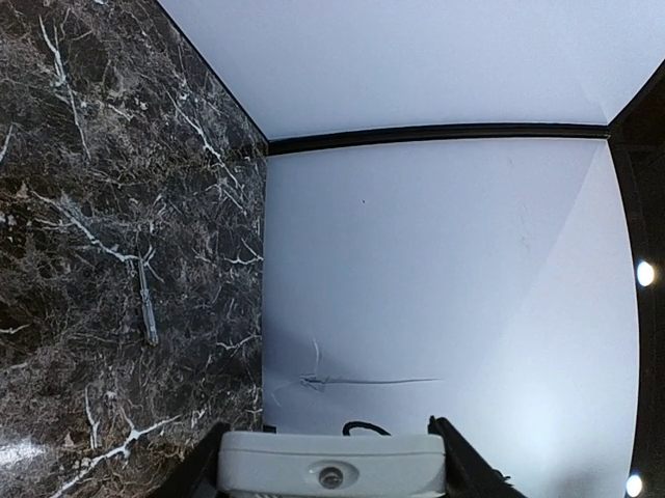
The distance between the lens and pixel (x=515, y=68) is 59.6 cm.
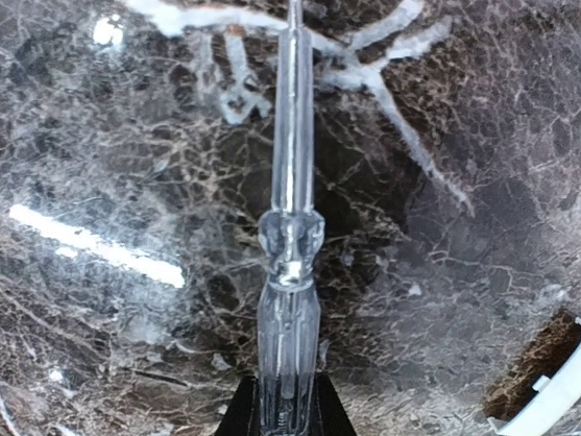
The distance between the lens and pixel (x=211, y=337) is 9.6 cm.
